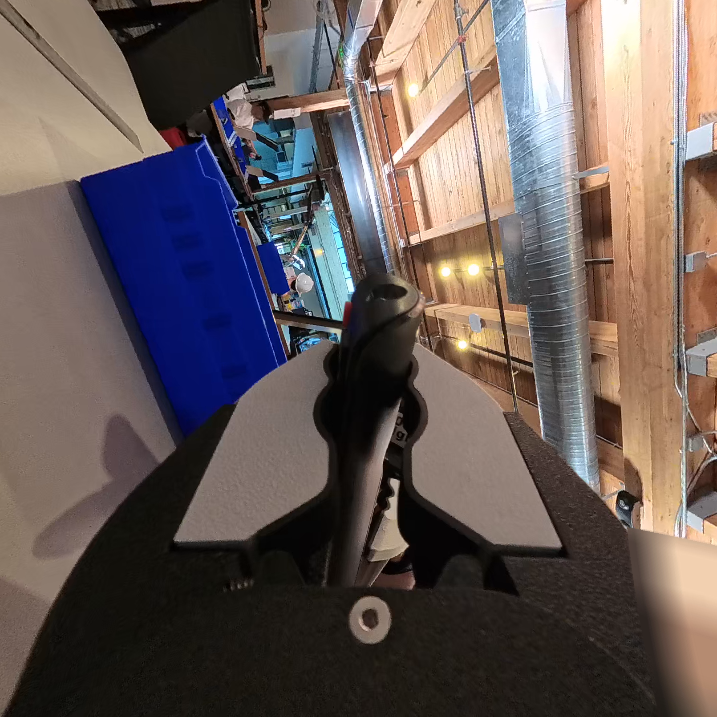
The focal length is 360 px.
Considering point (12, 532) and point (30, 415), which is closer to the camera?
point (12, 532)

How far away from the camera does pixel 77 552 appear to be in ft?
0.564

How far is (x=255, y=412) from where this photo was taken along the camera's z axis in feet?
0.302

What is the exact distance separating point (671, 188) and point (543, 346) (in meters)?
1.199

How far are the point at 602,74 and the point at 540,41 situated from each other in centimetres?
91.8

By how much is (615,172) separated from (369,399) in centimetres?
277.3

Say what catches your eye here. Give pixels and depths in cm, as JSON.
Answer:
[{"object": "slim black remote", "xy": [378, 334], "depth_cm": 9.8}]

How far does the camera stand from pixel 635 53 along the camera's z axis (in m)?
1.854

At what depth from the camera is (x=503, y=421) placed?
89 mm

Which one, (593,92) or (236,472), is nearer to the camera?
(236,472)

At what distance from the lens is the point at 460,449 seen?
0.265 feet

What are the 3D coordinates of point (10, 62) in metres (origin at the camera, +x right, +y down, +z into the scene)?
(-0.230, -0.195, 0.257)

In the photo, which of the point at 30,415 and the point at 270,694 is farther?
the point at 30,415

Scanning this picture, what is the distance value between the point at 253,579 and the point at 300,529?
0.011 m

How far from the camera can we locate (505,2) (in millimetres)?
2209

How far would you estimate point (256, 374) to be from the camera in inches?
13.12

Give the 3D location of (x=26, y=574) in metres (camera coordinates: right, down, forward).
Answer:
(-0.129, 0.085, 0.144)

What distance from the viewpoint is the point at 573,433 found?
278.4cm
